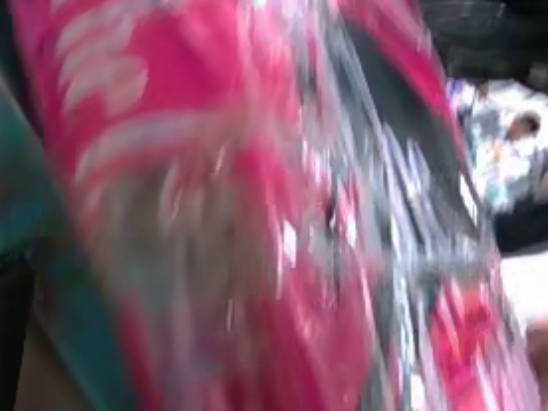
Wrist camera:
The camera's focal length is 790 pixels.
whether the point at (439, 288) is farther from the viewer than the point at (16, 207)
(A) Yes
(B) No
A

whether the point at (326, 16) is farther from the viewer than the point at (435, 294)
(A) No
(B) Yes
A

whether the point at (16, 322) is farther from the viewer than the point at (368, 48)
(A) No
(B) Yes
A

Distance of the point at (189, 104) from camera < 13cm?
(A) No
(B) Yes
B

How far are the point at (16, 322) and the point at (16, 207) from each other (centimetres)? Roughly is fine.
2cm

